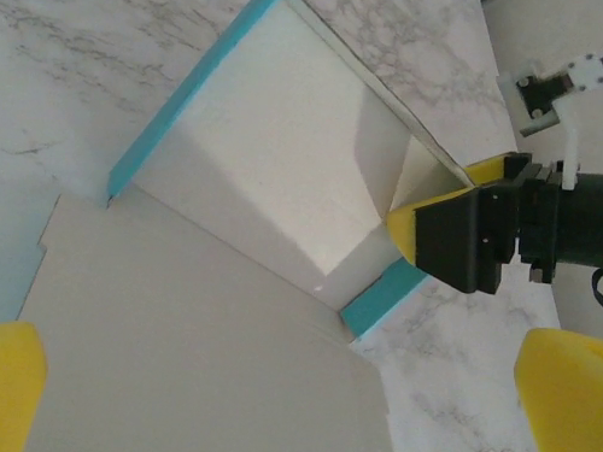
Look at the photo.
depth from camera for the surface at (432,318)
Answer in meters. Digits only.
0.446
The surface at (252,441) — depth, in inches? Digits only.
10.3
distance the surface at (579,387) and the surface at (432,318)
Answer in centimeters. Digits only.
37.8
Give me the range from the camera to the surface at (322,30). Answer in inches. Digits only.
9.1
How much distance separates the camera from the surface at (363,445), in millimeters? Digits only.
336
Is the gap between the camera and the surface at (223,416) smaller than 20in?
yes
